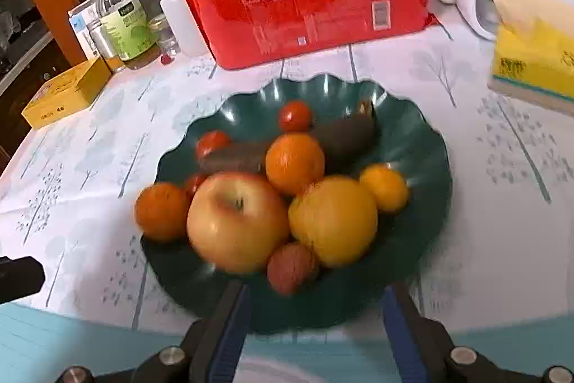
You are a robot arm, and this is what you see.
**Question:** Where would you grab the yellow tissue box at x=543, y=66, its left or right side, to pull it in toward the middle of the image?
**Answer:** left

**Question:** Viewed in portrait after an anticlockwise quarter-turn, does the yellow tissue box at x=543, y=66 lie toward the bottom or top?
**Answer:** top

